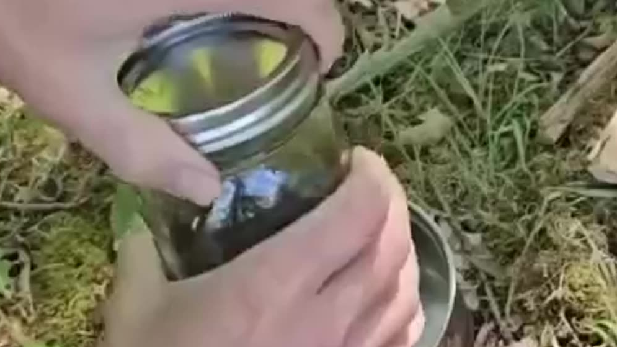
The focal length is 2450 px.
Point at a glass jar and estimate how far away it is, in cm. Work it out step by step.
Location: (235, 131)
Endpoints: (233, 14), (240, 253)
Apparent size = √((240 - 233)² + (253 - 14)²) = 239 px
Physical size ≈ 10.4 cm
Distance = focal length · physical size / apparent size = 2450 · 10.4 / 239 = 106.6 cm
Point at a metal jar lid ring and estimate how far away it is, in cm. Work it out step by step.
Location: (224, 78)
Endpoints: (118, 75), (319, 81)
Apparent size = √((319 - 118)² + (81 - 75)²) = 201 px
Physical size ≈ 8.7 cm
Distance = focal length · physical size / apparent size = 2450 · 8.7 / 201 = 106.0 cm
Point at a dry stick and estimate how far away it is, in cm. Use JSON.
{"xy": [41, 206], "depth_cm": 147.6}
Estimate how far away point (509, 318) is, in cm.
136.7
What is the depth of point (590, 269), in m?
1.36
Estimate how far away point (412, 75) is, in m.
1.49
